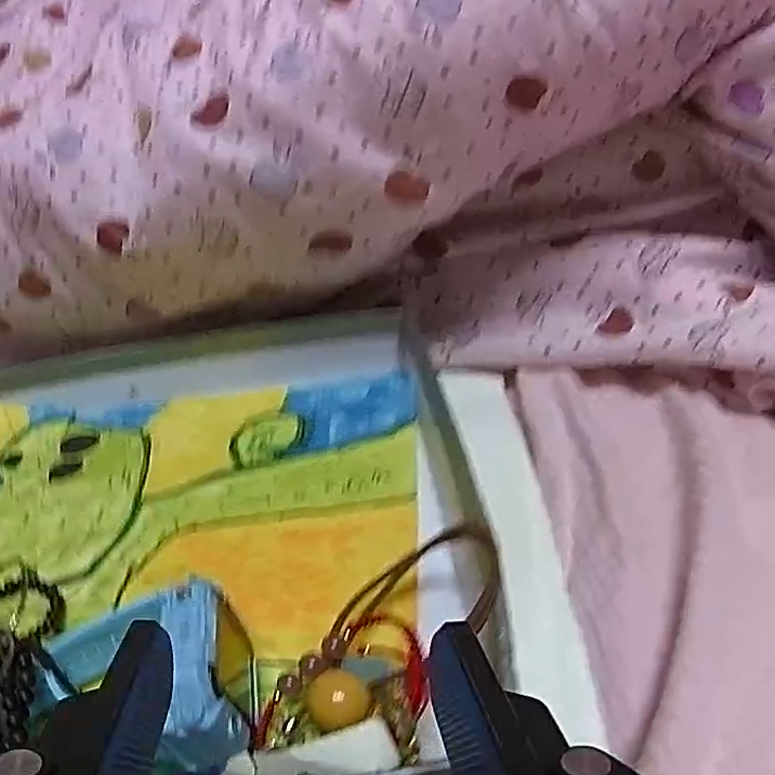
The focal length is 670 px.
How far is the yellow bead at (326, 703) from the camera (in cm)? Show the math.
Physical span ~ 1.8 cm
Endpoints: (306, 715), (363, 684)
Span in pixels = sqrt((363 - 306)**2 + (715 - 684)**2) = 65 px
Depth = focal length * physical span / span in pixels = 670 * 1.8 / 65 = 18.6 cm
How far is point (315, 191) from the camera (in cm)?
26.7
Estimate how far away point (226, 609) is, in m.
0.198
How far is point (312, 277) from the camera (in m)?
0.321
